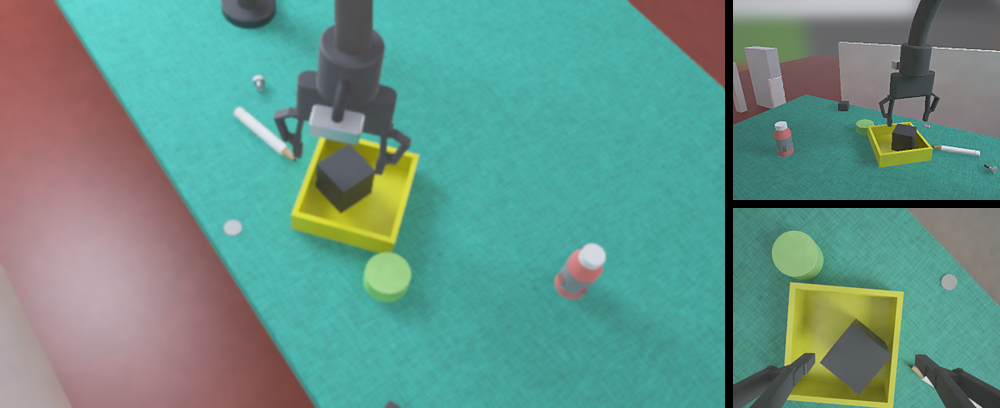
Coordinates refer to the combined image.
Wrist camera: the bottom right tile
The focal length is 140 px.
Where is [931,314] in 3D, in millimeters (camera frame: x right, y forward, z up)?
(99, 220, -10)

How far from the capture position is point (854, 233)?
0.710 feet

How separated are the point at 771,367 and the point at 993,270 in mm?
758

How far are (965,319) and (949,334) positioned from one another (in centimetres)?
3.4

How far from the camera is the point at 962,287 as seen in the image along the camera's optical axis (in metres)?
0.219

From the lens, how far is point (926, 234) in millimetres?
217

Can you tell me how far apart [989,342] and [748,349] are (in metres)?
0.372

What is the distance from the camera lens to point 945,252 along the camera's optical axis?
0.713ft

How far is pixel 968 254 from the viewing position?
0.605m

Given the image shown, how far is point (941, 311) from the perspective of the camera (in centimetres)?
22.0

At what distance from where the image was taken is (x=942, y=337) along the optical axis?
0.221m

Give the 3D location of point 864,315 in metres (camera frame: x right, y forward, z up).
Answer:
(-0.003, 0.217, -0.011)

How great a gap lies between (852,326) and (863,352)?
0.031 meters

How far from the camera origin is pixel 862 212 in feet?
0.707
